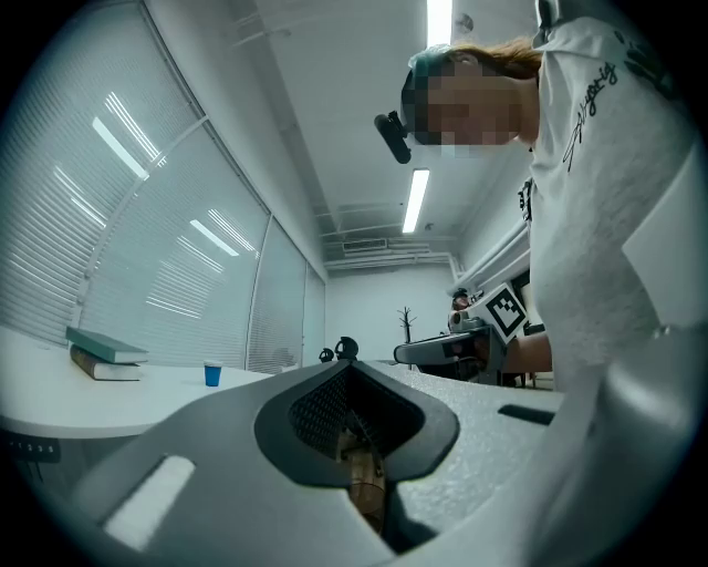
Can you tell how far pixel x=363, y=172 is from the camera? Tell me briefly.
Depth: 8 ft.
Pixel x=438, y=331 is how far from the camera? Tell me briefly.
Depth: 10 ft.
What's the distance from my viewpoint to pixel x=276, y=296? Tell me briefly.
Pixel x=276, y=296 sits about 5 ft away.
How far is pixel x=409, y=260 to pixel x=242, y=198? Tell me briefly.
11 ft or so.
